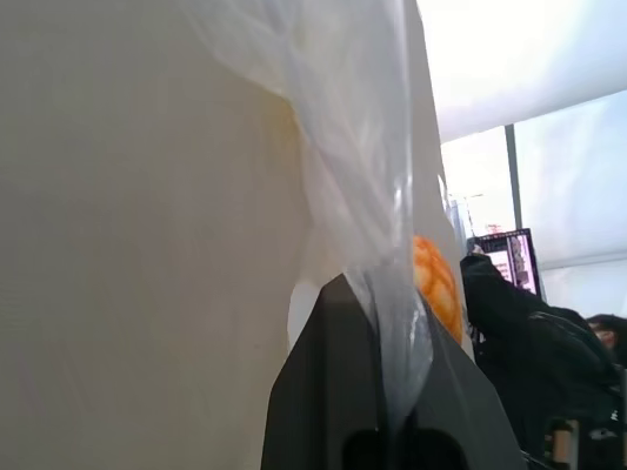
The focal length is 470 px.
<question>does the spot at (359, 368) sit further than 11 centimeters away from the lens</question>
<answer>nope</answer>
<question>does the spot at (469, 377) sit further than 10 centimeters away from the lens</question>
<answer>nope</answer>
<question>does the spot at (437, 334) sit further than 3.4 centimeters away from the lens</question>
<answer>yep</answer>
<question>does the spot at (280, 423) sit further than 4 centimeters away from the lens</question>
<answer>yep</answer>
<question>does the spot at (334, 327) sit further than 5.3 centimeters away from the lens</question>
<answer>yep</answer>
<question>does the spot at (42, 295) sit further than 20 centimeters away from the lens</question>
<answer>nope</answer>
